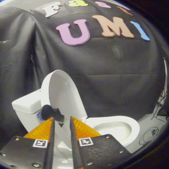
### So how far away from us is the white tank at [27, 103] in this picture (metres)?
about 0.186 meters

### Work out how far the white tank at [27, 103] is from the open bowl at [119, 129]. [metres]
about 0.560 meters

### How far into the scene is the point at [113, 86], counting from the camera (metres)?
about 0.724 meters

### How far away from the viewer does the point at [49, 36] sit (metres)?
about 0.657 meters

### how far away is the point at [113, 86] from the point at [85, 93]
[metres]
about 0.275 meters

